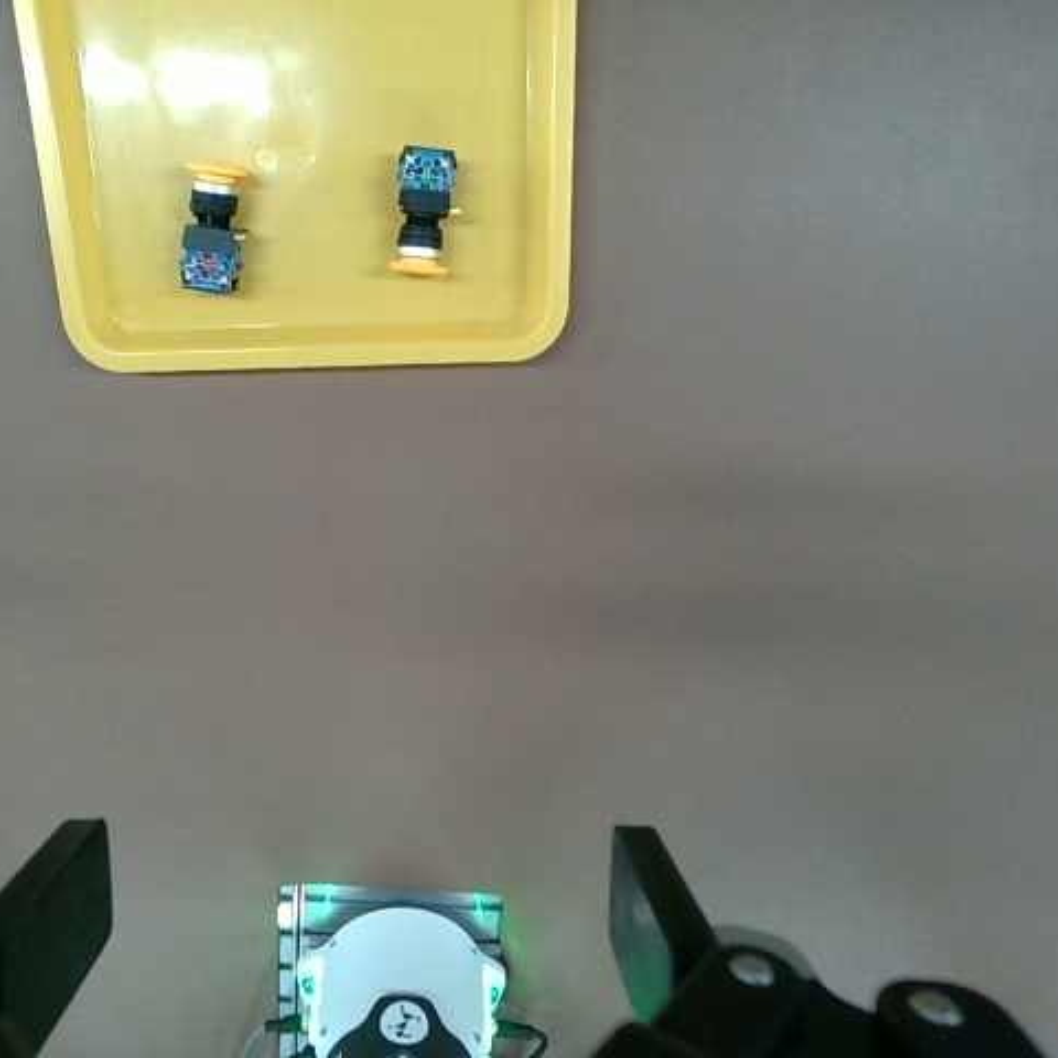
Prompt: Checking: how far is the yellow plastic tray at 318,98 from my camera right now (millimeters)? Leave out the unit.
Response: 545

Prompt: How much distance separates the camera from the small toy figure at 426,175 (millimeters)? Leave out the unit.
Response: 533

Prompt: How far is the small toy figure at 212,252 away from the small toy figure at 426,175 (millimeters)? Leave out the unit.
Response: 145

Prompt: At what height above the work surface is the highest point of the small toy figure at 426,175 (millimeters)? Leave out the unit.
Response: 32

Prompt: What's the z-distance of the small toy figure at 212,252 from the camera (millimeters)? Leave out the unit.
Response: 547

